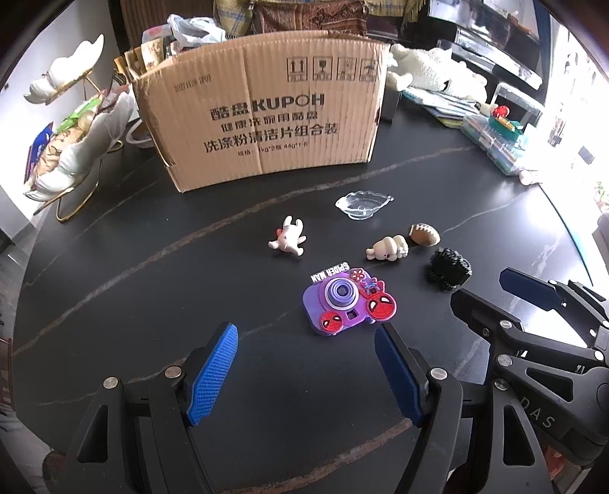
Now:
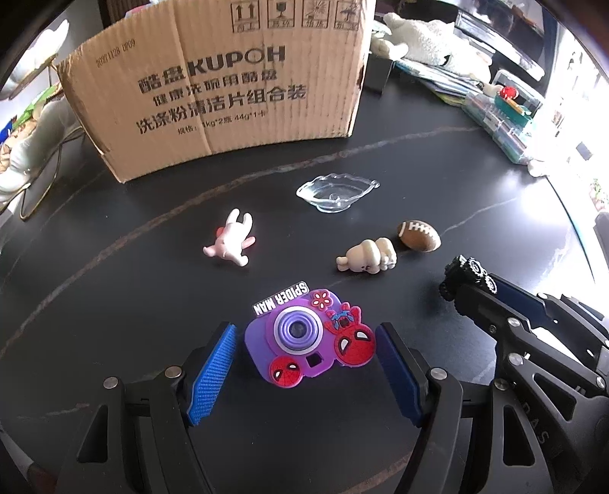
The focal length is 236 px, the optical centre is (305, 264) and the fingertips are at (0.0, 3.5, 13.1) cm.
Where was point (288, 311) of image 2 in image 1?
[336, 279]
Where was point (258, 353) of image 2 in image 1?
[312, 308]
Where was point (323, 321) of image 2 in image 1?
[358, 289]
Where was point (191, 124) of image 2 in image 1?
[249, 148]
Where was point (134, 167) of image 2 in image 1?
[195, 179]
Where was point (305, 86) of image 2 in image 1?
[337, 124]
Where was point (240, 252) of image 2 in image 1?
[297, 245]
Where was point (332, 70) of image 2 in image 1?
[357, 112]
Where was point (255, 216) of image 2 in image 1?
[305, 221]
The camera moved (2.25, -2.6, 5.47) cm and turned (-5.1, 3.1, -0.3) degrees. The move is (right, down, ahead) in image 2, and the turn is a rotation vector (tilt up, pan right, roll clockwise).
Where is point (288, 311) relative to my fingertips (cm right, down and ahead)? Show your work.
Match in image 1: (336, 279)
Lens distortion: small
With the camera's turn undone = (336, 279) rotated by (5.1, -3.1, 0.3) degrees = (323, 258)
Shift in y = 258 - 311 = -53 px
Pixels from centre = 258 - 264 = -6 px
Depth = (focal length × move down - pixels from centre × move ahead) / shift = (236 × (-2.6) - (-6) × 5.47) / (-53) = (-613.6 - (-32.82)) / (-53) = -580.78 / (-53) = 11.0 cm
Right of the camera = (x - centre x) × depth / focal length = (288 - 305) × 11.0 / 236 = -0.8 cm
Down from the camera = (y - centre y) × depth / focal length = (311 - 264) × 11.0 / 236 = 2.2 cm
Offset = (right, down, depth) - fingertips = (-0.8, 2.2, 11.0) - (0.0, 3.5, 13.1) = (-0.8, -1.3, -2.1) cm
Is that point where the fingertips would close? maybe
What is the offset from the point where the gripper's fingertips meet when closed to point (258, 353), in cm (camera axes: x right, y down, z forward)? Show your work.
Match in image 1: (312, 308)
Lens distortion: small
With the camera's turn undone = (312, 308) rotated by (5.1, -3.1, 0.3) degrees = (299, 287)
Shift in y = 287 - 353 = -66 px
Pixels from centre = 287 - 264 = 23 px
Depth = (focal length × move down - pixels from centre × move ahead) / shift = (236 × (-2.6) - 23 × 5.47) / (-66) = (-613.6 - 125.81) / (-66) = -739.41 / (-66) = 11.2 cm
Right of the camera ≈ -2.4 cm
Down from the camera ≈ 4.5 cm
Offset = (right, down, depth) - fingertips = (-2.4, 4.5, 11.2) - (0.0, 3.5, 13.1) = (-2.4, 1.0, -1.9) cm
Is that point where the fingertips would close? maybe
